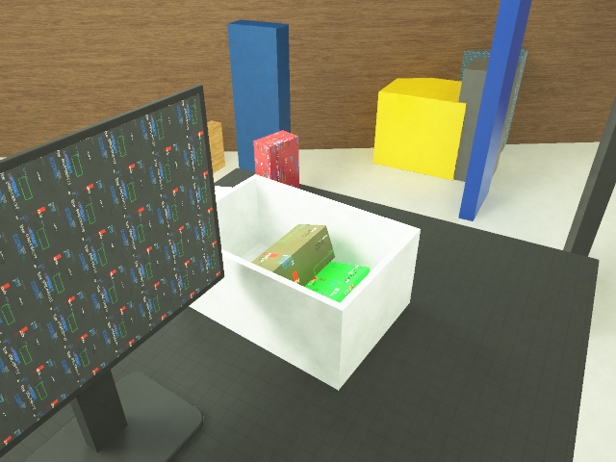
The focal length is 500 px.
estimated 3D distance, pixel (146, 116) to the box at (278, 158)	69 cm.
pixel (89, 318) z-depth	60 cm.
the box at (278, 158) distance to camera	126 cm.
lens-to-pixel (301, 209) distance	102 cm.
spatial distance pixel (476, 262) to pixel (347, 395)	46 cm.
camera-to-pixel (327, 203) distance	97 cm.
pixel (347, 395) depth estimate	80 cm.
